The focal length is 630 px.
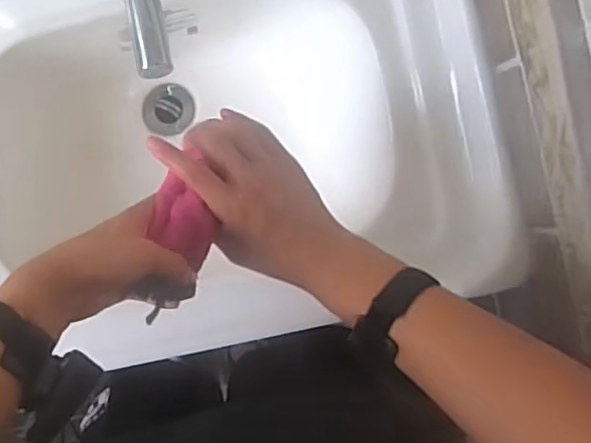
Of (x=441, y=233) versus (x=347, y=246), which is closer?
(x=347, y=246)

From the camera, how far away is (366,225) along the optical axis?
0.713 metres

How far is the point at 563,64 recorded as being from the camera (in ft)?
1.783

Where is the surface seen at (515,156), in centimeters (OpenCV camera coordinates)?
(19.1, -6.0, 64.4)

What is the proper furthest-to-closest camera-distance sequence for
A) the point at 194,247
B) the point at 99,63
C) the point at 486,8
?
the point at 99,63
the point at 486,8
the point at 194,247

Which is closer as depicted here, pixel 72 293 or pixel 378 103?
pixel 72 293

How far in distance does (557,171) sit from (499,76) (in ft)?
0.360

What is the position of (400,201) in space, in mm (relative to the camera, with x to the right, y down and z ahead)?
(99, -20, 689)

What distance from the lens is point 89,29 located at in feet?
2.201

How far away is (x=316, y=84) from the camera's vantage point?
0.708 metres

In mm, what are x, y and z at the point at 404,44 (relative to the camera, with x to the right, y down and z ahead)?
(99, -175, 668)

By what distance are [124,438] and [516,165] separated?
448 mm

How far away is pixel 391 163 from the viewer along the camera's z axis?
68.8cm

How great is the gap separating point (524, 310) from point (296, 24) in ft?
1.250

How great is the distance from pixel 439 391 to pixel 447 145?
0.291 metres

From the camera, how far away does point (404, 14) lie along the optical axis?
0.663 metres

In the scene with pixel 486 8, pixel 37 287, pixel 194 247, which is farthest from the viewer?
pixel 486 8

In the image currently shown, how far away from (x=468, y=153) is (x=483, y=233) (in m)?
0.078

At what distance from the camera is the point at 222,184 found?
0.498 m

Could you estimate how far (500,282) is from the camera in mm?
669

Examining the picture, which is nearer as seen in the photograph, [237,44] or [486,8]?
[486,8]

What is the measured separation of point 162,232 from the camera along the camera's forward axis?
49.9cm

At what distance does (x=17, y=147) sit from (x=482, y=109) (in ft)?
1.577
